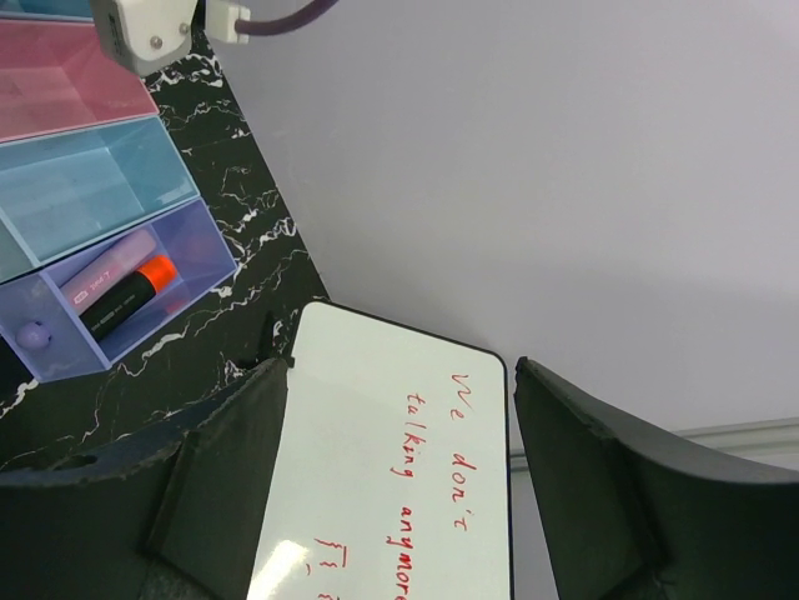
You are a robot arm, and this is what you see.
depth of the end blue bin at (x=76, y=188)
(A) 10.4 centimeters (B) 40.6 centimeters (C) 20.6 centimeters (D) 79.9 centimeters
Answer: B
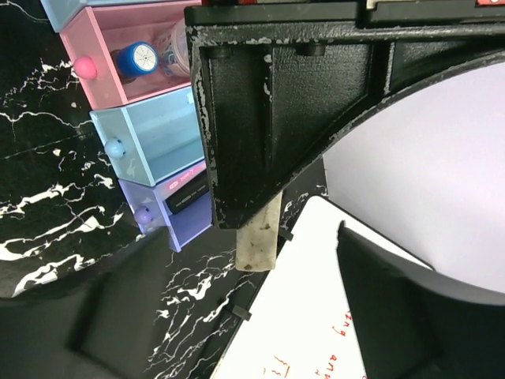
depth of the pink bin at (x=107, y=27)
(A) 29.8 centimeters (B) 14.4 centimeters
Answer: A
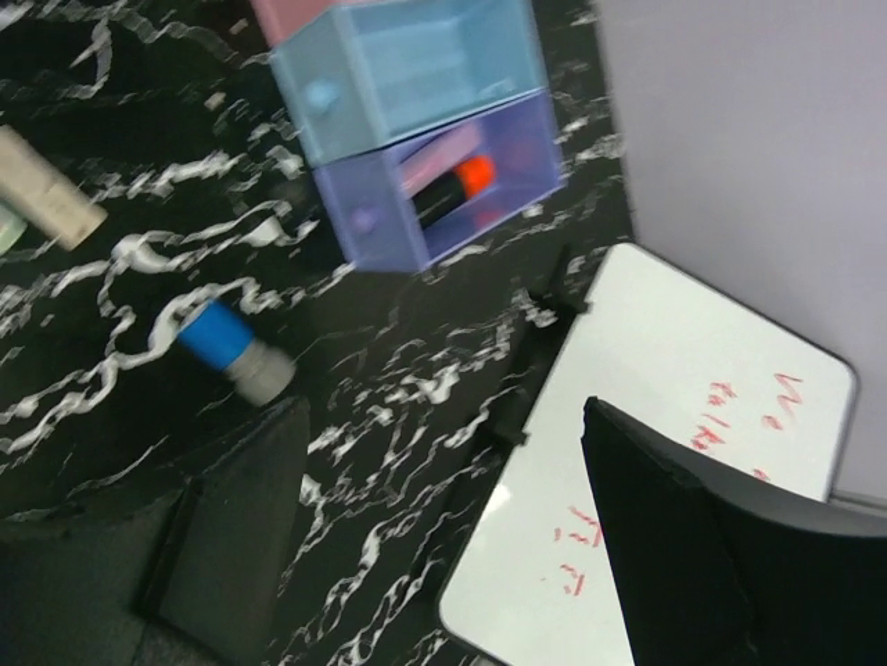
depth of the blue bin at (x=441, y=65)
(A) 74.7 centimeters (B) 132.2 centimeters (C) 23.9 centimeters (D) 42.2 centimeters
Answer: D
